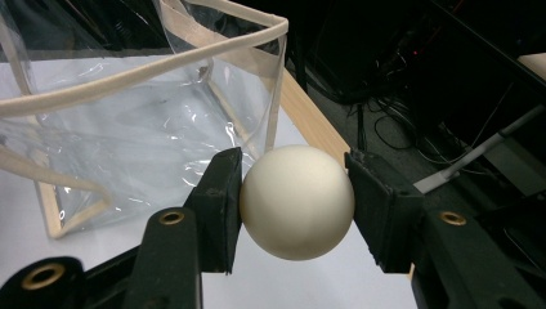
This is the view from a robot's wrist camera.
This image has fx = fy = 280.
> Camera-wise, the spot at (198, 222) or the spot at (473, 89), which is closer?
the spot at (198, 222)
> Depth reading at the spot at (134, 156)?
~1.1 ft
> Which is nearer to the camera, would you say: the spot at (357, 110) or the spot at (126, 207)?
the spot at (126, 207)
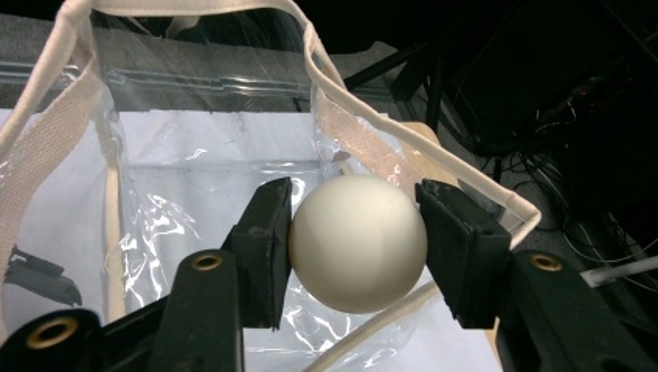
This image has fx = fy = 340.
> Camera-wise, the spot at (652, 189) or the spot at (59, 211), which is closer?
the spot at (59, 211)
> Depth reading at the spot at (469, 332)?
~1.2 ft
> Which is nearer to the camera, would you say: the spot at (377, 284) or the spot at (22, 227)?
the spot at (377, 284)
